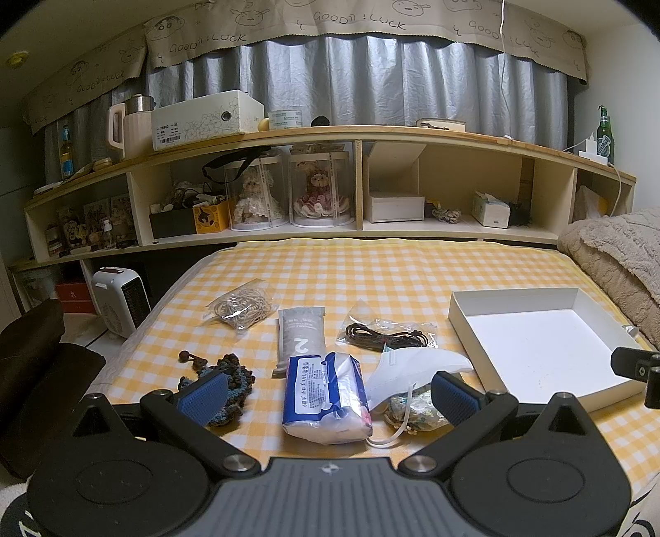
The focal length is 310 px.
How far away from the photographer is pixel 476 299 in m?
0.508

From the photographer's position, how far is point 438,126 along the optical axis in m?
0.747

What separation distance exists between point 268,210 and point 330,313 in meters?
0.484

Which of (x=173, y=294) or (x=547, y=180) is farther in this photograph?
(x=547, y=180)

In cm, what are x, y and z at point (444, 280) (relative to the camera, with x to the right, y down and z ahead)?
(24.8, -4.6, 63.6)

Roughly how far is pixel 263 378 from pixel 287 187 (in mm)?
660

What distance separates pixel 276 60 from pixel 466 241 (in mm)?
898

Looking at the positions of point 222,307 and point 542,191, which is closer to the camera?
point 222,307

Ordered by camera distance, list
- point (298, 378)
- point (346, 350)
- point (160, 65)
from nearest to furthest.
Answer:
point (298, 378) → point (346, 350) → point (160, 65)

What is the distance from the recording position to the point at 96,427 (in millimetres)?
71

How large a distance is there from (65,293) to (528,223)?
1.911 m

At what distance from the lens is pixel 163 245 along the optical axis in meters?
0.863

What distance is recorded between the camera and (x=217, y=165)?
795 mm

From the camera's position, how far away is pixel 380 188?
3.146ft

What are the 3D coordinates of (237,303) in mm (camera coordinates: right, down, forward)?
(-152, 4, 498)

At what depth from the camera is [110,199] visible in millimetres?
1005

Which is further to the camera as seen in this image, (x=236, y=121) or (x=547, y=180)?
(x=547, y=180)

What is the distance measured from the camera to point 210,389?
0.118 m

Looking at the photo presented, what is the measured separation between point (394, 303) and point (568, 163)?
29.55 inches

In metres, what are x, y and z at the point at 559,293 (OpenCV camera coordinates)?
(0.471, -0.016, 0.503)

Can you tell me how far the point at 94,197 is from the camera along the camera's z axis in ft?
3.342

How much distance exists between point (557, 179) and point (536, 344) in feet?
2.392

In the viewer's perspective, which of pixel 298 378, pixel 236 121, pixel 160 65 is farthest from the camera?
pixel 160 65
